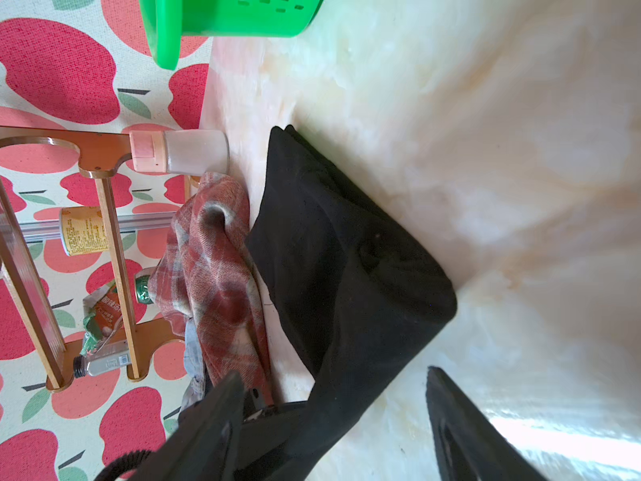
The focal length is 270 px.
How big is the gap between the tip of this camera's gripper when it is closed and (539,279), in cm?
8.5

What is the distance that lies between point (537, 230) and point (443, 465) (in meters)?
0.081

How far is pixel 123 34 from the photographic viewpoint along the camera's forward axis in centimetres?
38.7

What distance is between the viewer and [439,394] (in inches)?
3.31

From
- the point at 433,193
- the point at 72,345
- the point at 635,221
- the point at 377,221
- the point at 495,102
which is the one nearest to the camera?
the point at 635,221

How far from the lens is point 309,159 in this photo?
0.192 metres

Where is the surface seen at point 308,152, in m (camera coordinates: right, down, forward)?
(-0.009, -0.061, 0.197)

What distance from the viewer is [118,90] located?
1.519 feet

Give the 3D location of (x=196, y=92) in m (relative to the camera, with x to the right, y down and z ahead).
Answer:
(-0.228, -0.256, 0.501)

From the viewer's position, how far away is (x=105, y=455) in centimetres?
69.0

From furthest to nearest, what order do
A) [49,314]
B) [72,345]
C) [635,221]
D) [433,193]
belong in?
[72,345] → [49,314] → [433,193] → [635,221]

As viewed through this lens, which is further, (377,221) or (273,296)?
(273,296)

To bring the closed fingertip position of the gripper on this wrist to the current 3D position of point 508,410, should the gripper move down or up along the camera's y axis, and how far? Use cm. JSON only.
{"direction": "down", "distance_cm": 1.9}

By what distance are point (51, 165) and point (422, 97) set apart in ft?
2.519

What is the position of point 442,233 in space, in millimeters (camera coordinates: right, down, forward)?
(59, -3, 128)

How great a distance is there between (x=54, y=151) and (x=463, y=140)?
2.457ft

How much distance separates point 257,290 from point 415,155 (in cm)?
26.8

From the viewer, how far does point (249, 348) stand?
35.0cm

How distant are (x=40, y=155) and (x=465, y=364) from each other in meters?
0.784

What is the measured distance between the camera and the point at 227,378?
88 millimetres

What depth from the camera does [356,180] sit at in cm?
17.3

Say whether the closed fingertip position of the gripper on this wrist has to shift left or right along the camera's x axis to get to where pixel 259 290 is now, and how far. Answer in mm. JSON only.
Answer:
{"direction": "left", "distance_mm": 82}

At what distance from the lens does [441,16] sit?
11.6cm

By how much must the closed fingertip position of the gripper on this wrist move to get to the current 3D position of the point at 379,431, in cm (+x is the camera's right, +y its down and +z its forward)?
(3.6, 7.2, 8.8)

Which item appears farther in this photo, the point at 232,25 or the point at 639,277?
the point at 232,25

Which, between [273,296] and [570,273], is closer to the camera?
[570,273]

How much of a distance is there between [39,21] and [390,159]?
0.499 metres
